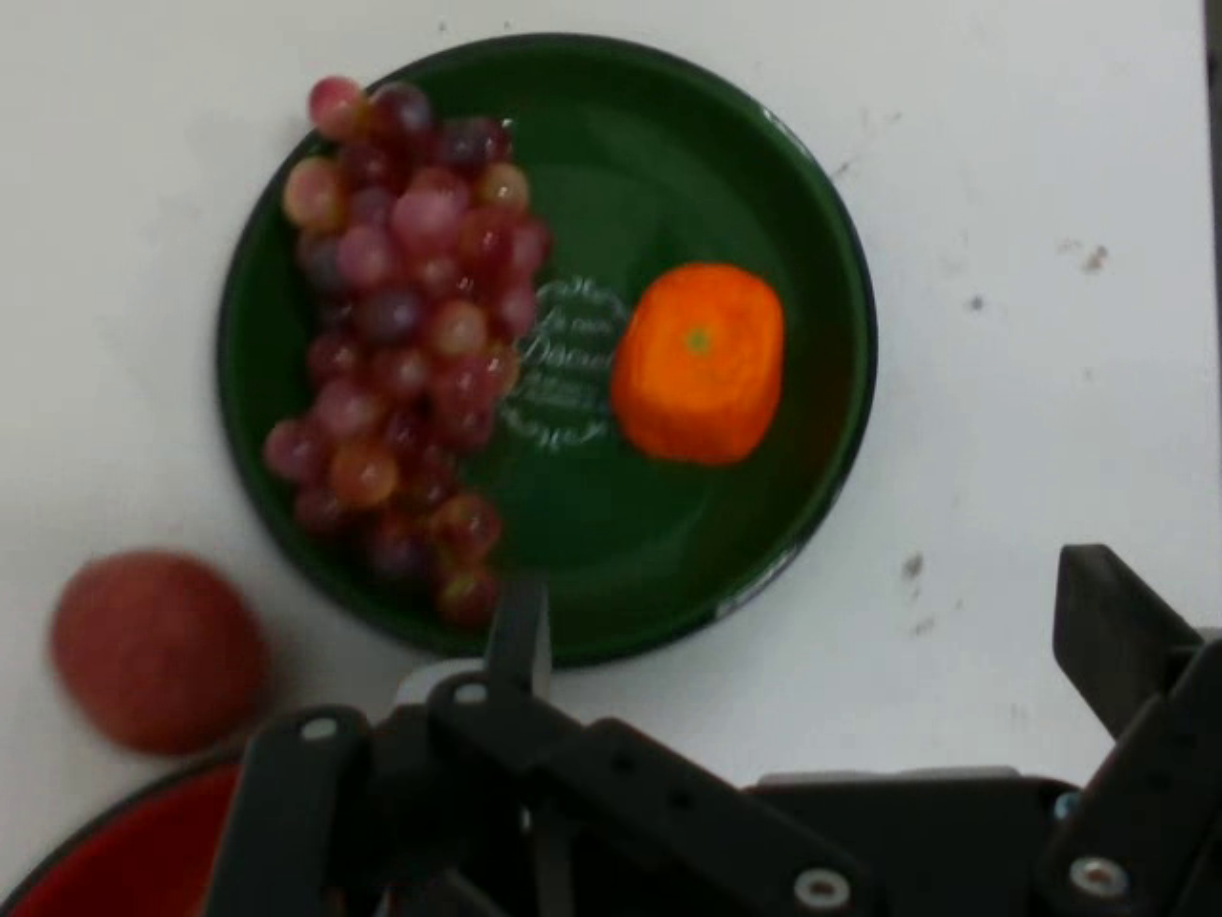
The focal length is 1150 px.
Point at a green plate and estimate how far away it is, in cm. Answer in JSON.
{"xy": [802, 211], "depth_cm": 40.4}
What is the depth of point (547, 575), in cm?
38.6
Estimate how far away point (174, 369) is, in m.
0.404
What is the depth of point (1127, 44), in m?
0.440
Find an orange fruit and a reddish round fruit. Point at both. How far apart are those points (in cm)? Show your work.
Orange fruit: at (699, 362), depth ≈ 35.7 cm
Reddish round fruit: at (153, 650), depth ≈ 33.6 cm
Gap in the image plane ≈ 18.1 cm
Depth gap = 35.7 - 33.6 = 2.1 cm
Total distance = √(gap in the image plane² + depth gap²) = √(18.1² + 2.1²) = 18.2 cm
